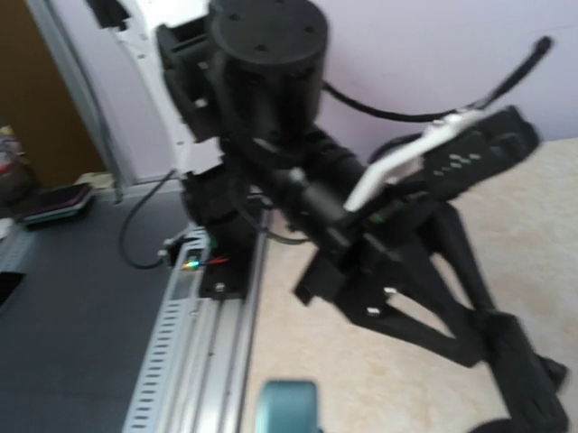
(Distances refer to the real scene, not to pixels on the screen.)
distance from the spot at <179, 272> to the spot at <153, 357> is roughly 14 centimetres
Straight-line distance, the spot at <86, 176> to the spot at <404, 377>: 75 centimetres.
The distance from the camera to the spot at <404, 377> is 45 centimetres.
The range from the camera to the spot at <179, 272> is 65 centimetres.
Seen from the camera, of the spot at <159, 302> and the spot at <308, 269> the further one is the spot at <159, 302>.
